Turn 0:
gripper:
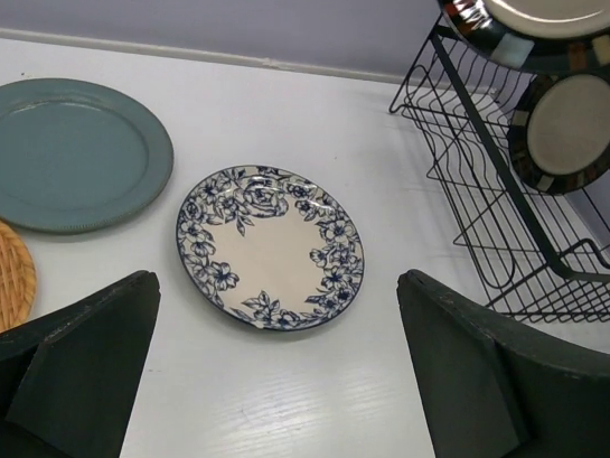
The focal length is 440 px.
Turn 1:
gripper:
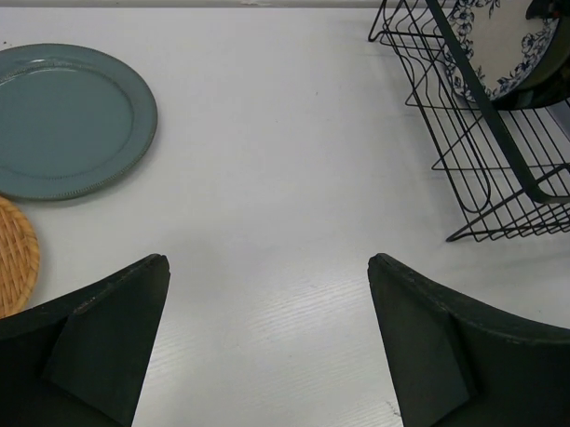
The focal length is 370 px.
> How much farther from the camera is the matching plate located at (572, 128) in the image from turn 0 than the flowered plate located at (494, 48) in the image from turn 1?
100 millimetres.
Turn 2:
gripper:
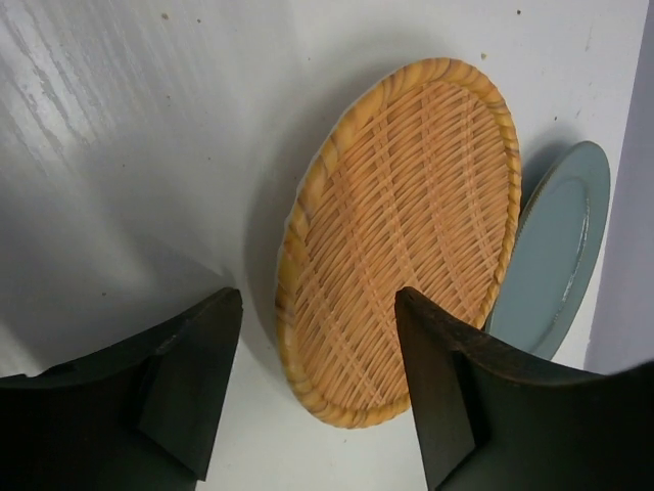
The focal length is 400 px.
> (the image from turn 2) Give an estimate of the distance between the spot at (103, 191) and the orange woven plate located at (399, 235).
124 millimetres.
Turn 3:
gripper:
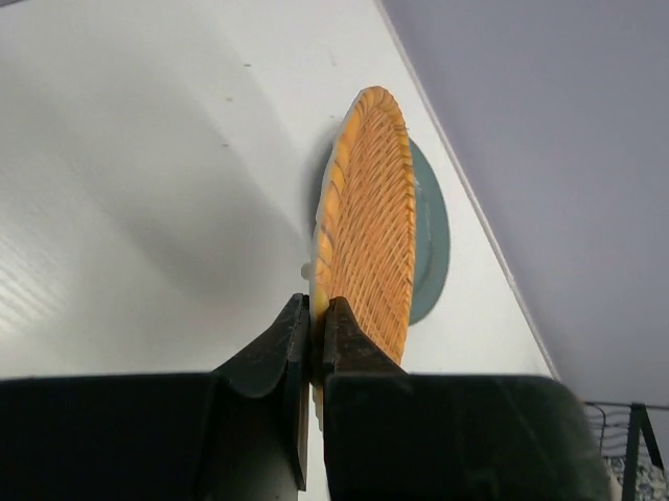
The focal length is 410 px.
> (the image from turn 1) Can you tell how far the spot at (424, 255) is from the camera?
468 millimetres.
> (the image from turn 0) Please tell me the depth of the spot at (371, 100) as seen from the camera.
761 millimetres.
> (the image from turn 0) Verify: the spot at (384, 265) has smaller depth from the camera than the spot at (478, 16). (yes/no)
No.
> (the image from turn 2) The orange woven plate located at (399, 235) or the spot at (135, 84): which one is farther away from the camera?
The orange woven plate located at (399, 235).
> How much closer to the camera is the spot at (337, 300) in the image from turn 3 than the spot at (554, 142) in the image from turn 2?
173 millimetres.
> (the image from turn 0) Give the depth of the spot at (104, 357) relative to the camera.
109 millimetres.
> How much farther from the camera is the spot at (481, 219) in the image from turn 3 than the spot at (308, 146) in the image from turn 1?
156 millimetres.
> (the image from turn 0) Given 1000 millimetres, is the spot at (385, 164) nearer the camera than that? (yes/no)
Yes.
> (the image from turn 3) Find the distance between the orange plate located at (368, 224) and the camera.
197 millimetres.
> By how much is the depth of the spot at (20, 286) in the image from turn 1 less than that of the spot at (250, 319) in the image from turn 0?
96 millimetres.
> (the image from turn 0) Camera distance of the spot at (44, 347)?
83 millimetres.
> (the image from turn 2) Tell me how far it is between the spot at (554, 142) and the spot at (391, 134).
210 millimetres.
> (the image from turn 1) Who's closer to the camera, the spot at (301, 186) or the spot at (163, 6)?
The spot at (301, 186).
